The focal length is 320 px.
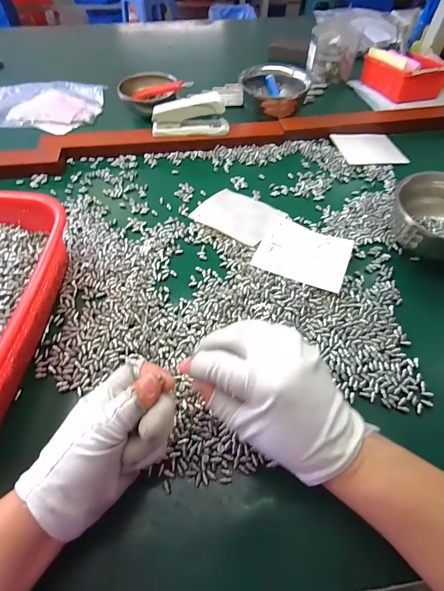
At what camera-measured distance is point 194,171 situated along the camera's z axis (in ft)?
1.713

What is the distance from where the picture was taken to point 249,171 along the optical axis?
52.0 centimetres

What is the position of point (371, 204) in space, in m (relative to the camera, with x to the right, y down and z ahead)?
(0.218, -0.133, 0.467)

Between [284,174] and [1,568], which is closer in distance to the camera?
[1,568]

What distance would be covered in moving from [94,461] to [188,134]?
50.2 cm

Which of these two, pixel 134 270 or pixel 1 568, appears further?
pixel 134 270

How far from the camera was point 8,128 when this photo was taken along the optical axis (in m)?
0.590

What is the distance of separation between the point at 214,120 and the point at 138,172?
0.155 meters

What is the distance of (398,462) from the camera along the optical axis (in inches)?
8.82

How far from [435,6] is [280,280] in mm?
659

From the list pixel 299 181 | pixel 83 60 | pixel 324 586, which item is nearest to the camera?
pixel 324 586

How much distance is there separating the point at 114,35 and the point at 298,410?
1.917 m

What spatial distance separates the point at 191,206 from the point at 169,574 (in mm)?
409

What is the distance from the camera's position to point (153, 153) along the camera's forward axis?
1.784ft

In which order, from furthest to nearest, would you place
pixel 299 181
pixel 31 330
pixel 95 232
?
1. pixel 299 181
2. pixel 95 232
3. pixel 31 330

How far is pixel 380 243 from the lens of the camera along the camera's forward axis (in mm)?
426

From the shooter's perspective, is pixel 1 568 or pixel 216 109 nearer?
pixel 1 568

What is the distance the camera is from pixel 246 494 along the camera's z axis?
268mm

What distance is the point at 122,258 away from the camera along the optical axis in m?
0.409

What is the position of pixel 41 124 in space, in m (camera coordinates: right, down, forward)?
(-0.335, -0.317, 0.596)

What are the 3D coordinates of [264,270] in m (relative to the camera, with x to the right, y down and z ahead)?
(0.052, -0.031, 0.393)

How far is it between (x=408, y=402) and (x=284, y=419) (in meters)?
0.171

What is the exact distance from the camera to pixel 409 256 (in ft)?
1.353
